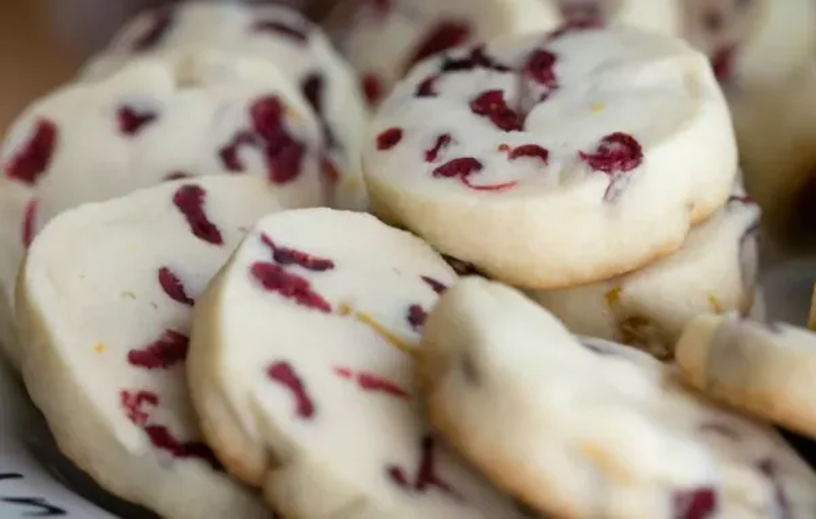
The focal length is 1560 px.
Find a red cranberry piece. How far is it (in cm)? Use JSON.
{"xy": [289, 285], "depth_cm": 19.6}
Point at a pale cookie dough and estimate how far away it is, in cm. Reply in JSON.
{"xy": [554, 154], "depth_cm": 20.5}
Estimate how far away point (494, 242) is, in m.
0.202
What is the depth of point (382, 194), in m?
0.211
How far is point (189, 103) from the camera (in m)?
0.240
